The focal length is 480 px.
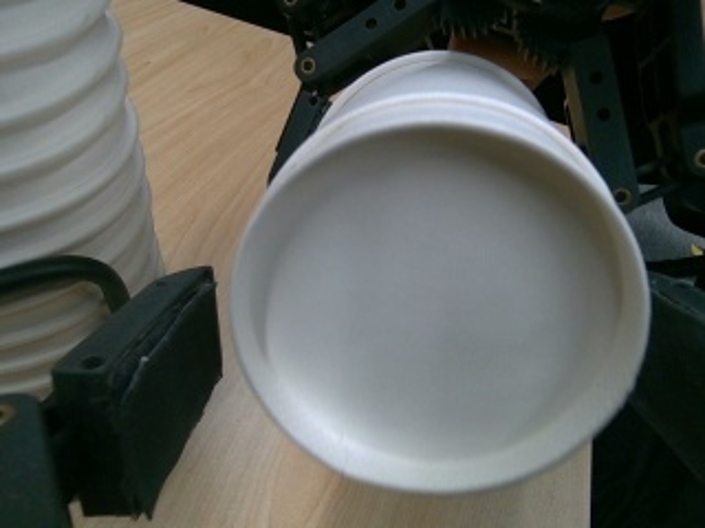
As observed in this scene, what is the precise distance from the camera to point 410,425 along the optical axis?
81mm

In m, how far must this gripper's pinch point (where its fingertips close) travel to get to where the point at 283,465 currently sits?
0.14

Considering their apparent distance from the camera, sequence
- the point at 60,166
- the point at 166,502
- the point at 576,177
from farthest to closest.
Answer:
the point at 166,502 > the point at 60,166 > the point at 576,177

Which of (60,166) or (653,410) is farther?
(60,166)

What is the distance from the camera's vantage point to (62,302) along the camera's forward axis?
13.4 cm

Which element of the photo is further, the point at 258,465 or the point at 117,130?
the point at 258,465

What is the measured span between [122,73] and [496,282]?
112 mm

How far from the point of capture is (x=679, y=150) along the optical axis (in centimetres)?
11.9

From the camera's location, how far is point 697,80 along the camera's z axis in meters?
0.11

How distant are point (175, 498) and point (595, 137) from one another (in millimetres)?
207

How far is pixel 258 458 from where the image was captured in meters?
0.22

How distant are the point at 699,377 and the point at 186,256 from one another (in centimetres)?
26.8

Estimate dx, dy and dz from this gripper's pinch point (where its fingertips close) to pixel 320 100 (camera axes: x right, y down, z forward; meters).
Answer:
(-0.021, -0.057, 0.031)

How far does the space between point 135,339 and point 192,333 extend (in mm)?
14

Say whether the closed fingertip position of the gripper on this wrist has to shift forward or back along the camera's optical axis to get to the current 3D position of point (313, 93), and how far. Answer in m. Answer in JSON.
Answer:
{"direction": "forward", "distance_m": 0.031}

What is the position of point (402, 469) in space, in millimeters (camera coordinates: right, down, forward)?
(8, 35, 80)

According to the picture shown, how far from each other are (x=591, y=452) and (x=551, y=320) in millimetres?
208

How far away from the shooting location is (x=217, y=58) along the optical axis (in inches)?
18.03

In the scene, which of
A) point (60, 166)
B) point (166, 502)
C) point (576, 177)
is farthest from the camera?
point (166, 502)

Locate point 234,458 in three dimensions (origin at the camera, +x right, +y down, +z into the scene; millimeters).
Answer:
(-53, 88, 215)

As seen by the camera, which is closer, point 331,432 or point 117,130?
point 331,432

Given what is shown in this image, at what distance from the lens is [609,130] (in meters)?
0.12

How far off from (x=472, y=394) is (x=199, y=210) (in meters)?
0.27

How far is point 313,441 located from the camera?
80 millimetres

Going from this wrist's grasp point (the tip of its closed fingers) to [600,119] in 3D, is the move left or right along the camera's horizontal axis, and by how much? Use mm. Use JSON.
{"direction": "right", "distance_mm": 54}

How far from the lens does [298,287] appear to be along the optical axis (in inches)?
3.04

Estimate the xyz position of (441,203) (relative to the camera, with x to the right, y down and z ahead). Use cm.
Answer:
(1.3, -0.9, 7.0)
